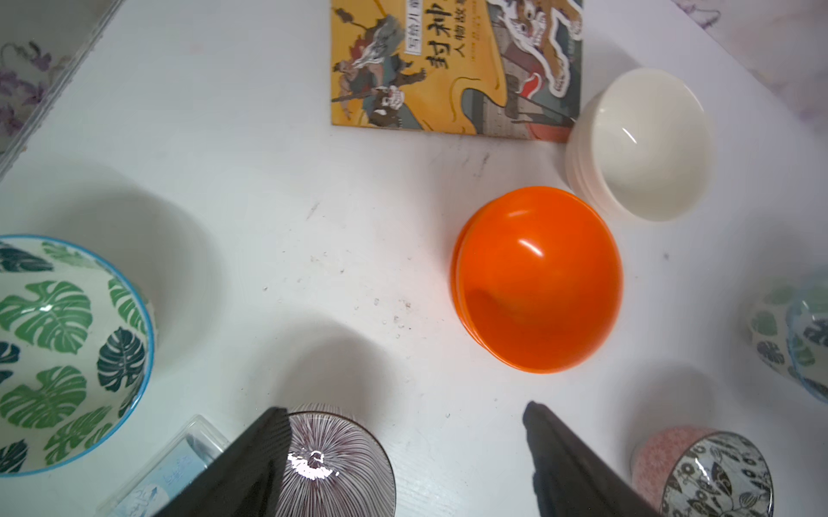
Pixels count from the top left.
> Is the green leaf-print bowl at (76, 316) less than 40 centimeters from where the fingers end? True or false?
True.
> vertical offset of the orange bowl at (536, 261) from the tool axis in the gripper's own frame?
Down: 2.4 centimeters.
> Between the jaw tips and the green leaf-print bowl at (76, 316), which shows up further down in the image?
The jaw tips.
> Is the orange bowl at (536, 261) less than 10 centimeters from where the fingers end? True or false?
False.
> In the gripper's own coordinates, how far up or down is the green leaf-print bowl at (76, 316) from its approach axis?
Down: 3.7 centimeters.
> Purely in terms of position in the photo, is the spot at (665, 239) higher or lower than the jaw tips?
Higher.
